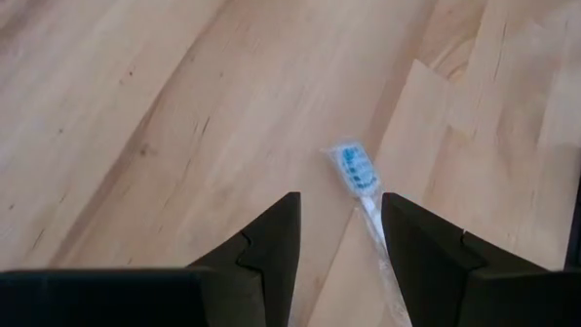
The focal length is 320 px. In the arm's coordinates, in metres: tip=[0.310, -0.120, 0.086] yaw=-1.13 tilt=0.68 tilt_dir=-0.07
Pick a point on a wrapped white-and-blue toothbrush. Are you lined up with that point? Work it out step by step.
Wrapped white-and-blue toothbrush: pixel (356, 175)
Where the gripper would land, going straight down: (277, 218)
Error right in the picture ≈ 0.044 m
Error up in the picture ≈ 0.026 m
Picture right, in the arm's axes = (cos(yaw), sin(yaw)) = (cos(-1.13), sin(-1.13)) = (0.427, -0.904)
Picture up, in the arm's axes = (-sin(yaw), cos(yaw)) = (0.904, 0.427)
Move = error right · picture right + error up · picture up = 0.044 · (0.427, -0.904) + 0.026 · (0.904, 0.427) = (0.042, -0.029) m
New position = tip + move = (0.310, -0.120) + (0.042, -0.029) = (0.352, -0.149) m
Length of the move = √(0.042² + (-0.029)²) = 0.051 m
Lined up (within 0.02 m)? 0.051 ≥ 0.02, so no
